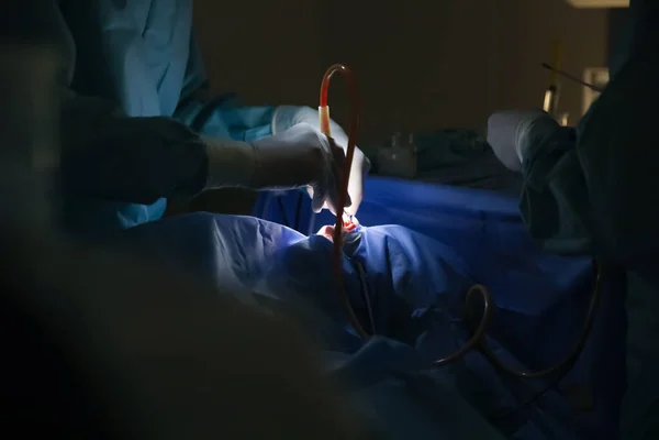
Operator: Camera distance of the small container at pixel 398,157?
Robot: 1.75 m
Operator: More than 0.032 m wide: is that true of the small container at pixel 398,157? True or false?
Robot: true
